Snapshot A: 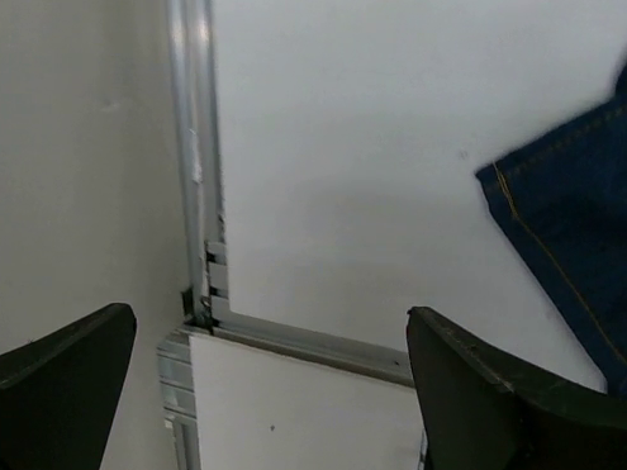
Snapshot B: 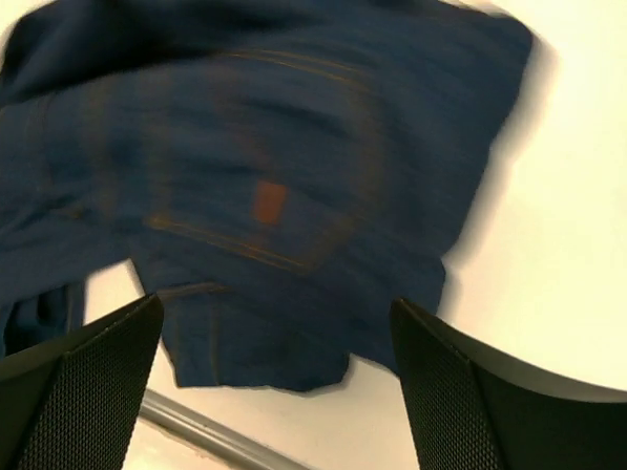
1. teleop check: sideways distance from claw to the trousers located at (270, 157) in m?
The left/right displacement of the trousers located at (270, 157) relative to the tool tip is 0.009 m to the left.
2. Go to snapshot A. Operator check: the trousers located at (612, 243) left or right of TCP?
To bring the tool in line with the trousers located at (612, 243), nudge it right.
